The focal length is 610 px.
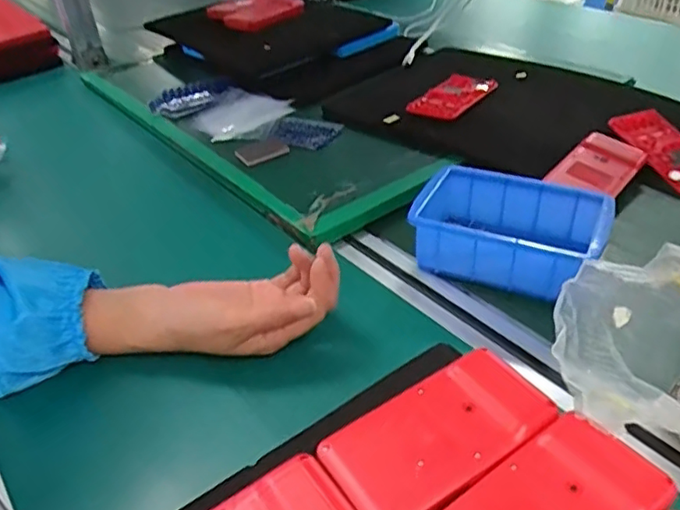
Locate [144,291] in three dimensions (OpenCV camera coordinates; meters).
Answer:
(-0.150, 0.028, 0.470)

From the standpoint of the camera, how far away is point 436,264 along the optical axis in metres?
0.500

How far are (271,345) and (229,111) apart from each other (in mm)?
397

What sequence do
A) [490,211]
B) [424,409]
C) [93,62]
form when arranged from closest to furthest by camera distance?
[424,409] → [490,211] → [93,62]

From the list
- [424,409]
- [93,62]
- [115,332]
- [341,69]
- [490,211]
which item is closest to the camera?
[424,409]

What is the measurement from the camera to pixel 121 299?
18.31 inches

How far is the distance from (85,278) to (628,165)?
0.503m

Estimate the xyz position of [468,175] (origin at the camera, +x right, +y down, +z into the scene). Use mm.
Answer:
(113, -70, 538)

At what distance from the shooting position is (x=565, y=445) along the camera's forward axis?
306 mm

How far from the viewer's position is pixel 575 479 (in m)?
0.292

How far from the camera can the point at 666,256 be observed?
11.98 inches

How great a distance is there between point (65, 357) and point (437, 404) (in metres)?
0.272

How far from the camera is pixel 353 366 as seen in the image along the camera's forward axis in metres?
0.477

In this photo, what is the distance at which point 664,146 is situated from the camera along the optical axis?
2.059 ft

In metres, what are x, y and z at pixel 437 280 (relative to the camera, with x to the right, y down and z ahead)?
(0.082, 0.021, 0.514)

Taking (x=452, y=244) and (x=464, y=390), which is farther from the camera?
(x=452, y=244)

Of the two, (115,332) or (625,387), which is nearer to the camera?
(625,387)

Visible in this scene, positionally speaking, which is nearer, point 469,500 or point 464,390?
point 469,500

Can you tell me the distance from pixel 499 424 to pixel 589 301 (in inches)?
3.88

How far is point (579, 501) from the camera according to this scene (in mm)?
284

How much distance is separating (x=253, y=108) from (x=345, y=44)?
0.184m

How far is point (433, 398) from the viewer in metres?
0.336

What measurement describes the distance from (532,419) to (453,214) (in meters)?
0.268
